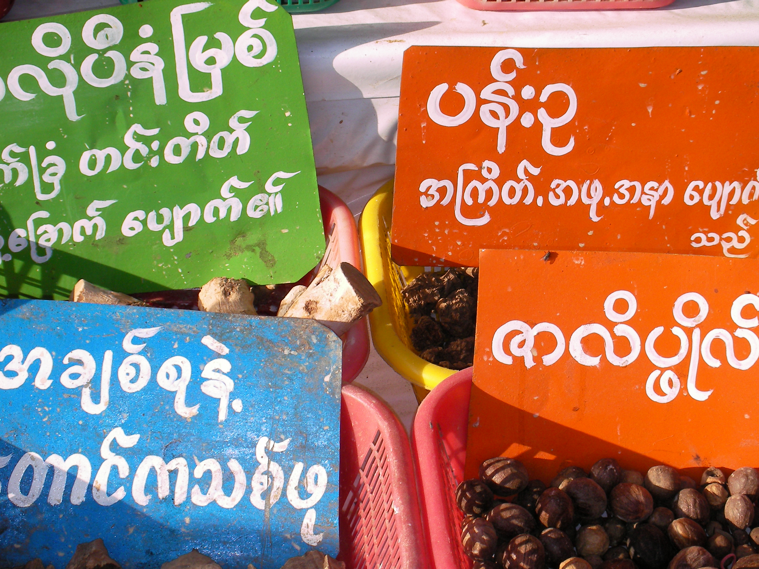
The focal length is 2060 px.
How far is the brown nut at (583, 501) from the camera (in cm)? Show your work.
Edge pixels: (576, 478), (597, 518)
True size ≈ 2.8 cm
Size in the image = √((597 − 576)² + (518 − 478)²) = 45 px
Distance from the camera = focal length × true size ÷ size in the image = 2060 × 2.8 ÷ 45 = 128.2 cm
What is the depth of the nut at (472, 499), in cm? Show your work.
Edge pixels: (455, 497), (493, 497)
True size ≈ 2.3 cm
Size in the image = 493 − 455 = 38 px
Distance from the camera = focal length × true size ÷ size in the image = 2060 × 2.3 ÷ 38 = 124.7 cm
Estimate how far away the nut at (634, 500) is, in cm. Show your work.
Edge pixels: (609, 502), (653, 502)
True size ≈ 2.7 cm
Size in the image = 653 − 609 = 44 px
Distance from the camera = focal length × true size ÷ size in the image = 2060 × 2.7 ÷ 44 = 126.4 cm
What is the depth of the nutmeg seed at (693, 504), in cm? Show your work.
Edge pixels: (671, 506), (709, 506)
True size ≈ 2.3 cm
Size in the image = 709 − 671 = 38 px
Distance from the camera = focal length × true size ÷ size in the image = 2060 × 2.3 ÷ 38 = 124.7 cm
